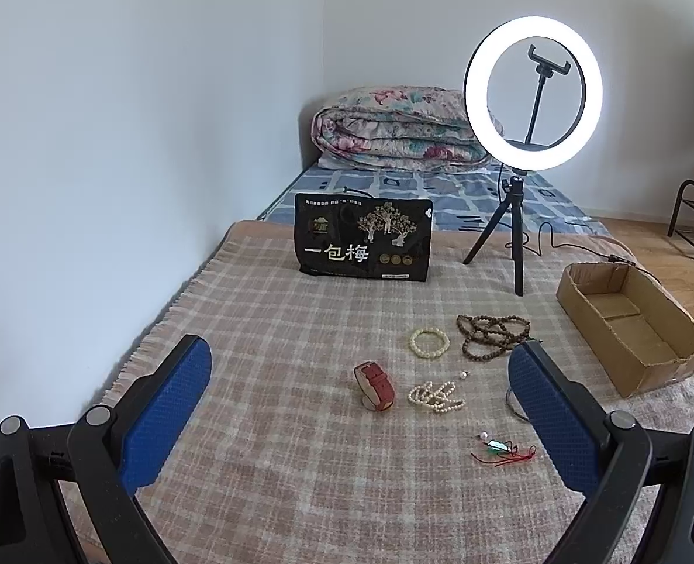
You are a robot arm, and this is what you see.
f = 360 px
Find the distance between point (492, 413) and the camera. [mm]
376
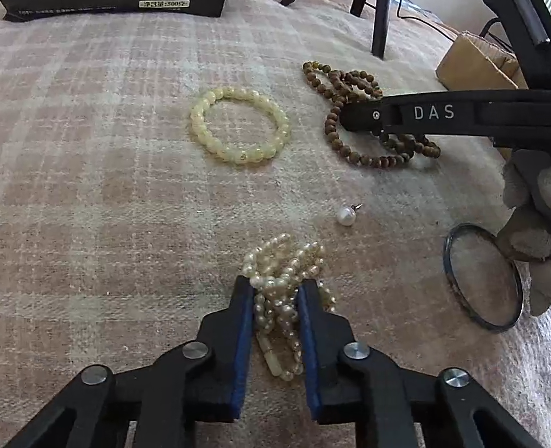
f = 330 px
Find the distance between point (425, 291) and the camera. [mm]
145
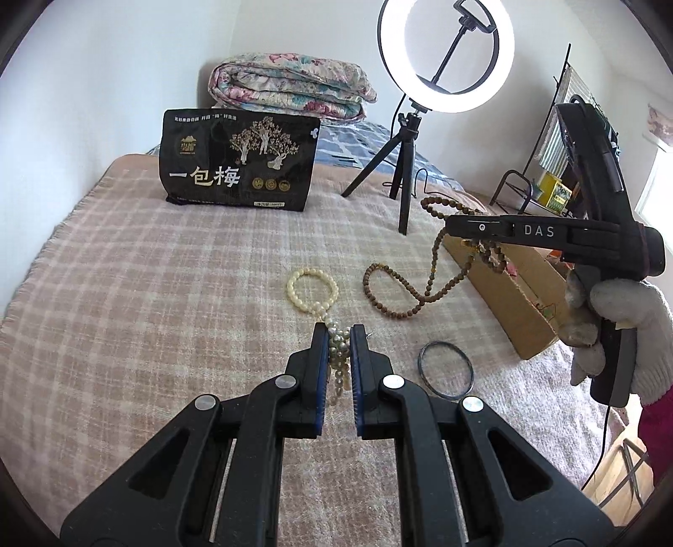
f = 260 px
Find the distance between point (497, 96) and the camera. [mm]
1421
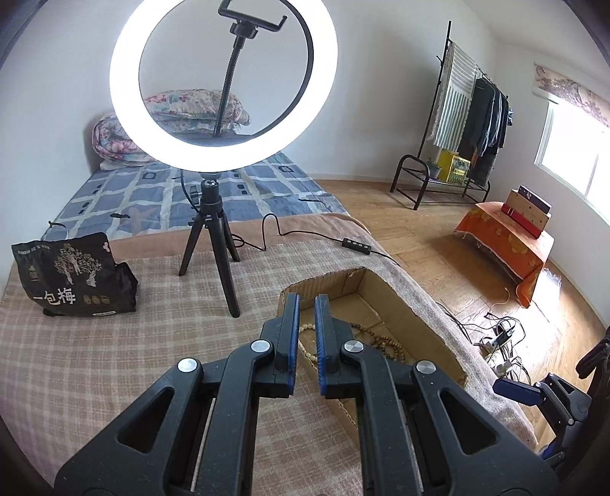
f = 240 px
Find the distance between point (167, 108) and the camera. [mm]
736
